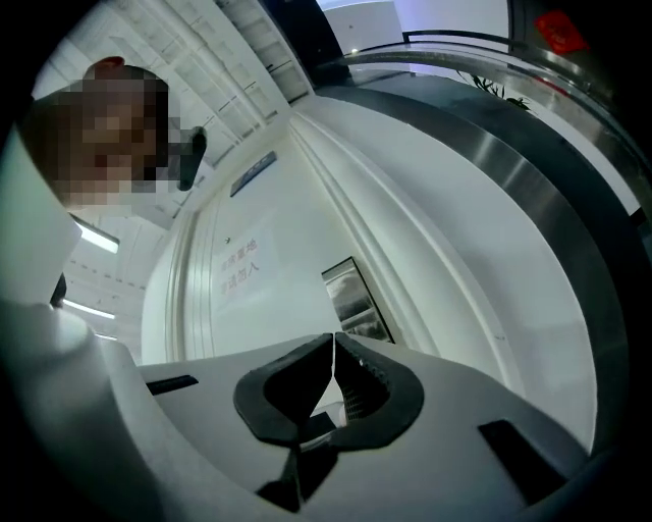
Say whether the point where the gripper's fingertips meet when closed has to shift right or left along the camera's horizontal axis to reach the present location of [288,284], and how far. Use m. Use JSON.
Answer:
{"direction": "left", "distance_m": 0.077}

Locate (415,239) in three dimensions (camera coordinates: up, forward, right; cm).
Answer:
(2.9, 20.3, 12.7)

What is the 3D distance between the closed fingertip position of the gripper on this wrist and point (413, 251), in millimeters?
173

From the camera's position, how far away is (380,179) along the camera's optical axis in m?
0.254

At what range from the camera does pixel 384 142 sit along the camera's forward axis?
33.4 cm

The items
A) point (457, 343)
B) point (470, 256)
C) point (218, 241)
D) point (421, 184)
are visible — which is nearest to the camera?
point (457, 343)

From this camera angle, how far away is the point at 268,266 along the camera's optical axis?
0.366 metres

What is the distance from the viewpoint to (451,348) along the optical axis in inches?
5.70

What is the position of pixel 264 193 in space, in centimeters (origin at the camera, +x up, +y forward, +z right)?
(23.6, 50.2, -22.6)

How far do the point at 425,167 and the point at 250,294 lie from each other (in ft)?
1.647

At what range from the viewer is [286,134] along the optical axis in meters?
0.642

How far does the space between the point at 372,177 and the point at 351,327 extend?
0.273 m

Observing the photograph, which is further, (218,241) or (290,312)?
(218,241)

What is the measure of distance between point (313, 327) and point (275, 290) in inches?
4.90

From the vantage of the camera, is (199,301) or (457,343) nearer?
(457,343)

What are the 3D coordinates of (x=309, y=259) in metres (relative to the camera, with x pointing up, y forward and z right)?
(-0.001, 0.325, -0.039)

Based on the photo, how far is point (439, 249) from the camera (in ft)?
0.584

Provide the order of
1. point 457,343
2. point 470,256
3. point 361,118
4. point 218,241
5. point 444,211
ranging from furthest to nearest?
1. point 218,241
2. point 361,118
3. point 444,211
4. point 470,256
5. point 457,343

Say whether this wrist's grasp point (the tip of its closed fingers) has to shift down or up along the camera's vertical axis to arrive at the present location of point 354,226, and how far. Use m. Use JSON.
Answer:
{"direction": "up", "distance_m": 0.111}

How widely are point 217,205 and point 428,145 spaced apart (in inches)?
35.12

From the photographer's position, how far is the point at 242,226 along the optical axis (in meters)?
0.481

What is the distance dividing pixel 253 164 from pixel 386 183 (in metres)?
0.707

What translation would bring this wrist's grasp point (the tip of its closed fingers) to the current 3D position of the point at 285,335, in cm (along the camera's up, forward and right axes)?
(-10.2, 17.8, -7.7)

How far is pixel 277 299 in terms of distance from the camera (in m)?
0.323

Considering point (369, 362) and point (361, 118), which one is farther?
point (361, 118)

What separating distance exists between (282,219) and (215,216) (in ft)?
1.563

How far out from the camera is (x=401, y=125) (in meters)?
0.329
